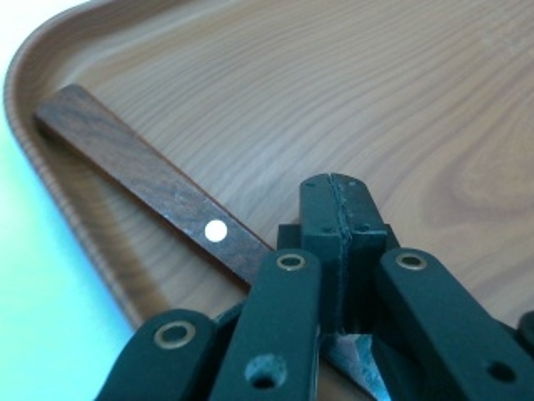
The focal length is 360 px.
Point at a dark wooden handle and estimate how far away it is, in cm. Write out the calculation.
Position in the image: (151, 197)
Edges: (142, 199), (169, 163)
Size in pixels = √((169 - 142)² + (199 - 163)²) = 45 px
Physical size ≈ 1.3 cm
Depth = focal length × physical size / size in pixels = 360 × 1.3 / 45 = 10.4 cm
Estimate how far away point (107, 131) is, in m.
0.102
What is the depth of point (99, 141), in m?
0.100
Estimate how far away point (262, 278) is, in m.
0.068
